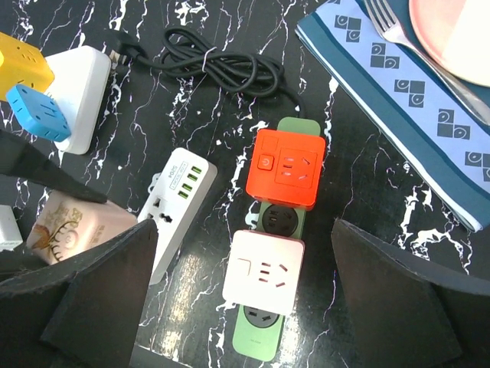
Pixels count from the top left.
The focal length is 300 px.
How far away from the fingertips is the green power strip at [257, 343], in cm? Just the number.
19.8
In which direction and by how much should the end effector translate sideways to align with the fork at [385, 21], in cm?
16.2 right
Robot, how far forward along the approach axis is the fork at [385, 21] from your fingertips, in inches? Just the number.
11.2
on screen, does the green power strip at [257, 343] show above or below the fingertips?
below
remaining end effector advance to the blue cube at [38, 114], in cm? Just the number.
19.4
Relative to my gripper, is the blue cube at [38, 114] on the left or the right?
left
